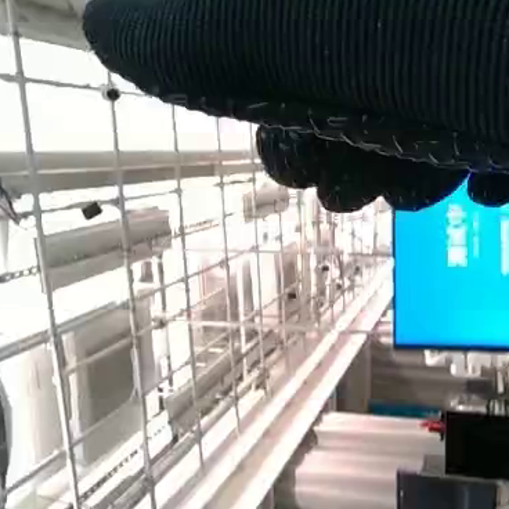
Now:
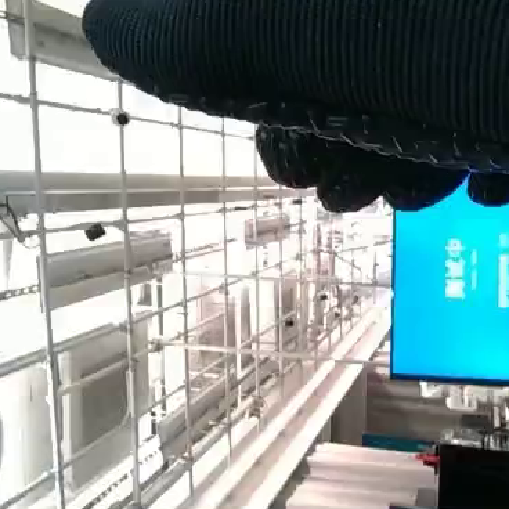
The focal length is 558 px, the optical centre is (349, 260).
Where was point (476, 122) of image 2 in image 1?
on the gripper
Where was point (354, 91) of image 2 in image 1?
on the gripper
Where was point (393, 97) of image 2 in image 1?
on the gripper
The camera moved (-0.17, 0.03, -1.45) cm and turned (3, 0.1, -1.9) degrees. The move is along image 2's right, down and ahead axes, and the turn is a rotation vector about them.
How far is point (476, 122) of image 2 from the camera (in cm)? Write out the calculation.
Same point in image 1: it moves with the camera, so can't triangulate
Depth by eye ≈ 6.0 cm
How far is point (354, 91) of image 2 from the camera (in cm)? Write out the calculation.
Same point in image 1: it moves with the camera, so can't triangulate
Depth by eye ≈ 6.3 cm
